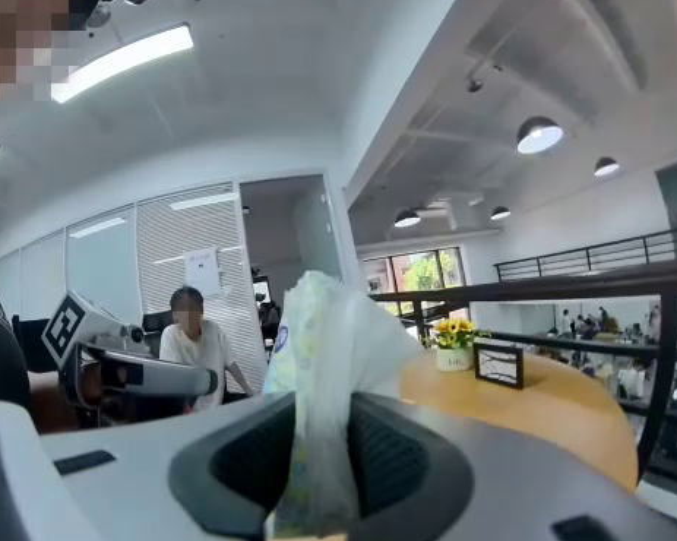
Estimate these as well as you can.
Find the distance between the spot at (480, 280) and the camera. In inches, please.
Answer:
193.8
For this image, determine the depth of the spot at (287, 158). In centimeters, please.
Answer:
194.5
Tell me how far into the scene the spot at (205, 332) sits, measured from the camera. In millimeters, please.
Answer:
1110
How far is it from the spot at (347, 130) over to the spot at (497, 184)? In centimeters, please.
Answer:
453.4
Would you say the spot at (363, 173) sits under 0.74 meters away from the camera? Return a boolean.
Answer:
False
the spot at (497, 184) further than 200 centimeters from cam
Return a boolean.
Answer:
True
